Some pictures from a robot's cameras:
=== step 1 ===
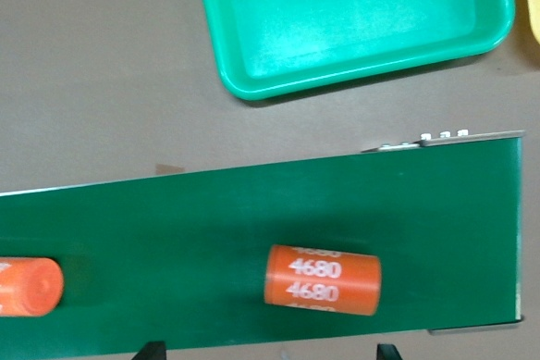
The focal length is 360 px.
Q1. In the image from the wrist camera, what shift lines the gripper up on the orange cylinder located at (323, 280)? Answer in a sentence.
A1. The lateral and vertical move bringing the gripper in line with the orange cylinder located at (323, 280) is 30 millimetres right and 10 millimetres up.

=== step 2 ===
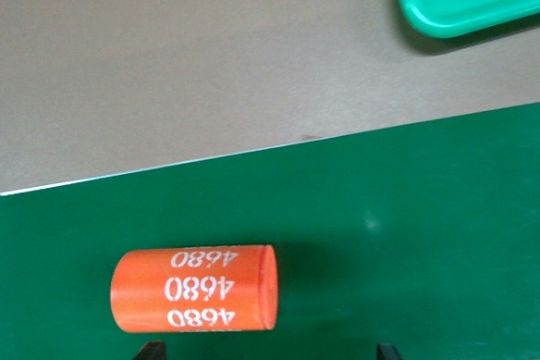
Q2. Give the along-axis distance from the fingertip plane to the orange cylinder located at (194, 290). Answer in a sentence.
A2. The orange cylinder located at (194, 290) lies ahead of the gripper tips, along the gripper axis, by 16 millimetres.

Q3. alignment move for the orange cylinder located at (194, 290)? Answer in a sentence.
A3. The alignment correction needed for the orange cylinder located at (194, 290) in the end effector's frame is 40 millimetres left and 25 millimetres up.

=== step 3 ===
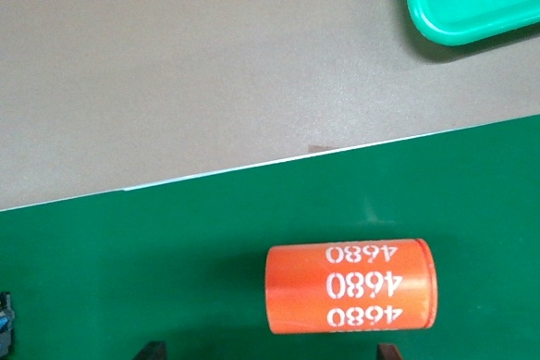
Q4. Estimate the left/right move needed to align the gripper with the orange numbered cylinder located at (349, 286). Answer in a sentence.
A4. The arm's lateral step to align the jaws with the orange numbered cylinder located at (349, 286) is 34 millimetres right.

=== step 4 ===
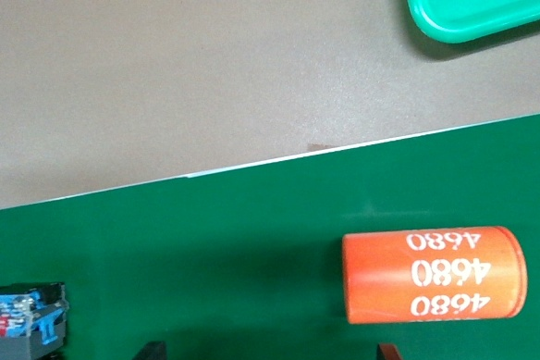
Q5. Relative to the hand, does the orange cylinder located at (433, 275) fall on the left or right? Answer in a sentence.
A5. Relative to my fingers, the orange cylinder located at (433, 275) is on my right.

